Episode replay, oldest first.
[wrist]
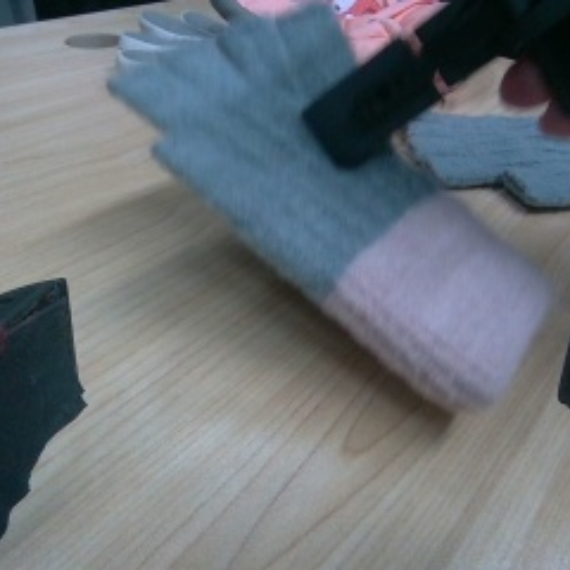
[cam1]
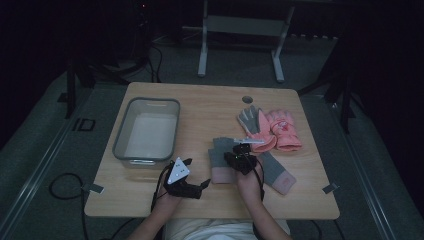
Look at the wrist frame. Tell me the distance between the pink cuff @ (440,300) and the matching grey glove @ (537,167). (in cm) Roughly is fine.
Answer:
16 centimetres
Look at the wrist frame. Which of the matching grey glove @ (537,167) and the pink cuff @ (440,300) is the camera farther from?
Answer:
the matching grey glove
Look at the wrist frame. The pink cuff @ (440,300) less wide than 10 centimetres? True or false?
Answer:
true
